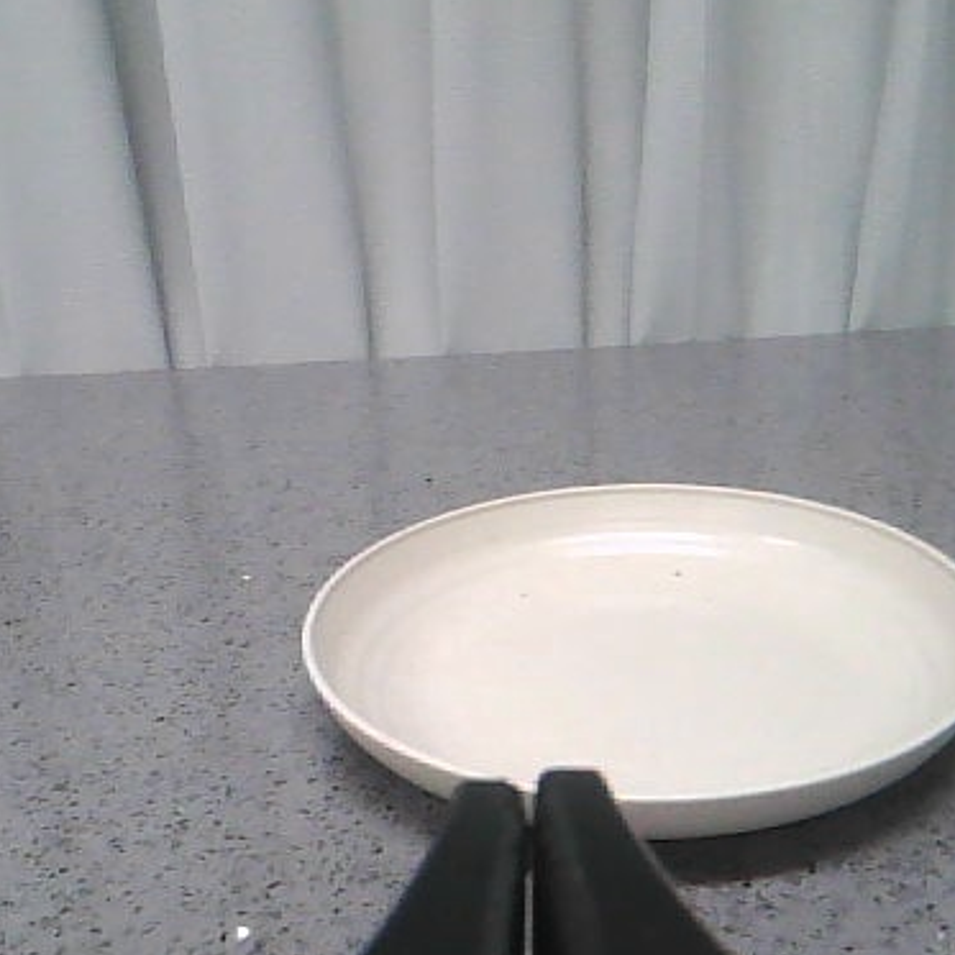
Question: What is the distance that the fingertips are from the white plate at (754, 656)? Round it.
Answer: approximately 28 cm

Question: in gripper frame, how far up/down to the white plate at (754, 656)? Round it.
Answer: down by 10 cm

